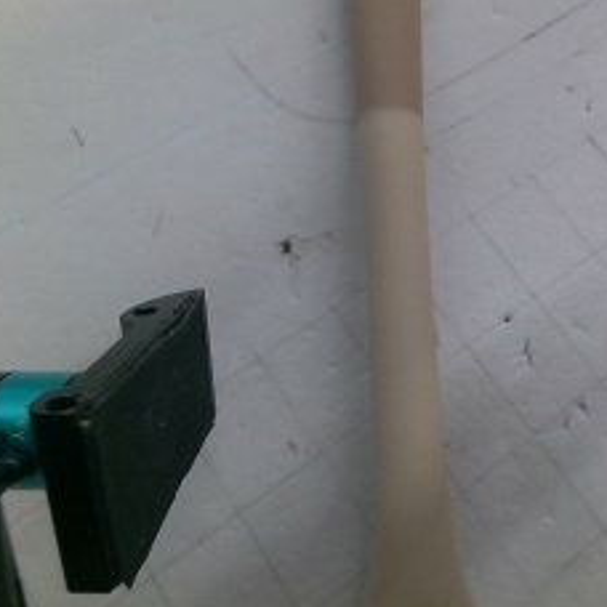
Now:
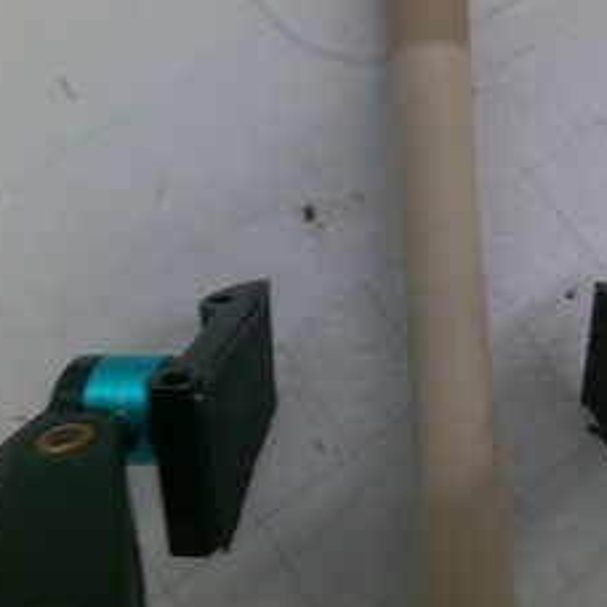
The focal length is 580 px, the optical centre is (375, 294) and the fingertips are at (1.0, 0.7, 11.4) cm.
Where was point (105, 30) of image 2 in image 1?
[113, 89]
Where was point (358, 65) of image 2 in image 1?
[330, 125]
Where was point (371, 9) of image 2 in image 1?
[342, 80]
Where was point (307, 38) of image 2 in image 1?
[288, 102]
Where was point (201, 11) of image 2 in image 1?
[197, 77]
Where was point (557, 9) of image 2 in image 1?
[495, 85]
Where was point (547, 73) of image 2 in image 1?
[487, 136]
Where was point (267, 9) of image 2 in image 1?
[254, 77]
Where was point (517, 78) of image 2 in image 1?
[463, 140]
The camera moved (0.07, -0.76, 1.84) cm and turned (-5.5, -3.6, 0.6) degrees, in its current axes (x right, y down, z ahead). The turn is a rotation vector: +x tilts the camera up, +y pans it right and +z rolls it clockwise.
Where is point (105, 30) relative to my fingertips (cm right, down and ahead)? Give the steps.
In image 1: (113, 89)
Lens distortion: small
Corrected for the turn = (113, 89) rotated by (5.5, 3.6, -0.6) degrees = (144, 33)
Shift in x = 144 - 105 = 39 px
Pixels from centre = 144 - 375 = -231 px
Depth = (focal length × move right - pixels from centre × move ahead) / shift = (580 × 0.07 - (-231) × 1.84) / 39 = (40.6 - (-425.04)) / 39 = 465.64 / 39 = 11.9 cm
Right of the camera = (x - centre x) × depth / focal length = (105 - 375) × 11.9 / 580 = -5.5 cm
Down from the camera = (y - centre y) × depth / focal length = (30 - 294) × 11.9 / 580 = -5.4 cm
Offset = (right, down, depth) - fingertips = (-5.5, -5.4, 11.9) - (1.0, 0.7, 11.4) = (-6.5, -6.1, 0.5) cm
Is that point where the fingertips would close? no
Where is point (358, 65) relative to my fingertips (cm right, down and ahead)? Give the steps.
In image 1: (330, 125)
Lens distortion: small
Corrected for the turn = (330, 125) rotated by (5.5, 3.6, -0.6) degrees = (364, 64)
Shift in x = 364 - 358 = 6 px, too small to triangulate
Estimated depth ≈ 11.9 cm
Right of the camera = (x - centre x) × depth / focal length = (358 - 375) × 11.9 / 580 = -0.3 cm
Down from the camera = (y - centre y) × depth / focal length = (65 - 294) × 11.9 / 580 = -4.7 cm
Offset = (right, down, depth) - fingertips = (-0.3, -4.7, 11.9) - (1.0, 0.7, 11.4) = (-1.3, -5.4, 0.5) cm
Is that point where the fingertips would close? no
